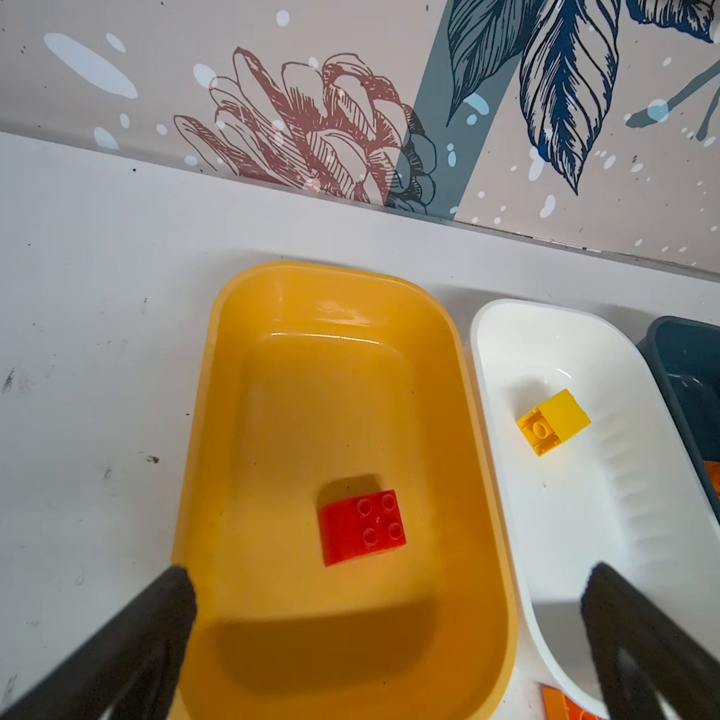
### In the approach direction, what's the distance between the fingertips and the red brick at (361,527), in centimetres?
10.9cm

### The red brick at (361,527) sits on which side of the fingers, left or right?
left

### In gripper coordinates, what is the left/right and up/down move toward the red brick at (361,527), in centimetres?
left 1.4cm / down 10.9cm

